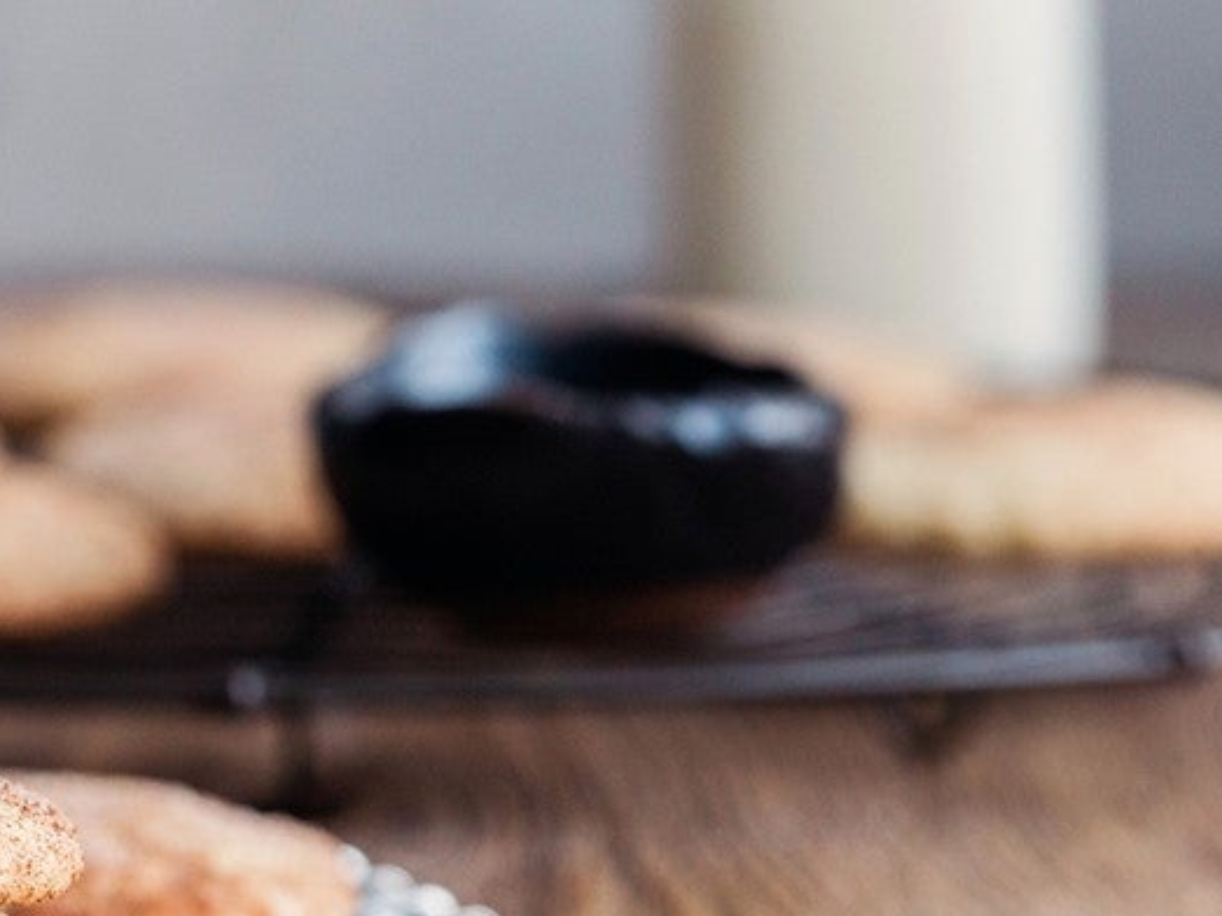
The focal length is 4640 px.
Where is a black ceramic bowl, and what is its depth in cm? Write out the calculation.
Pixel: (573, 461)
Opposite edges: (321, 447), (835, 470)
Apparent span = sqrt((835 - 321)^2 + (470 - 447)^2) = 515 px
Physical span ≈ 7.6 cm
Distance = focal length * physical span / apparent span = 4640 * 7.6 / 515 = 68.5 cm
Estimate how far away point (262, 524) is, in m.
0.78
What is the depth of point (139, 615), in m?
0.76
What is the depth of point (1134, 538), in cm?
74.9
